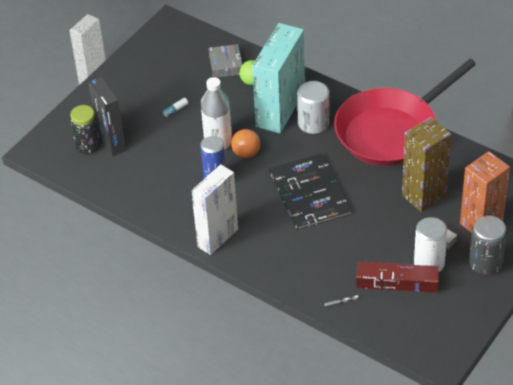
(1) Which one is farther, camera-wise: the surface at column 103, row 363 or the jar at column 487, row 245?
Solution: the surface at column 103, row 363
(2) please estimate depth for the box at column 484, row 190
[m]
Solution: 3.19 meters.
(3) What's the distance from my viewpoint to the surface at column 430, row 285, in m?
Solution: It's 3.20 meters away.
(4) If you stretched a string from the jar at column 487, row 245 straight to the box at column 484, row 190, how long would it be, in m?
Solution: 0.12 meters
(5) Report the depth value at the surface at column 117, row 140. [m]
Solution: Roughly 3.50 meters from the viewpoint.
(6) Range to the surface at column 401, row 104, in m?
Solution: Approximately 3.58 meters.
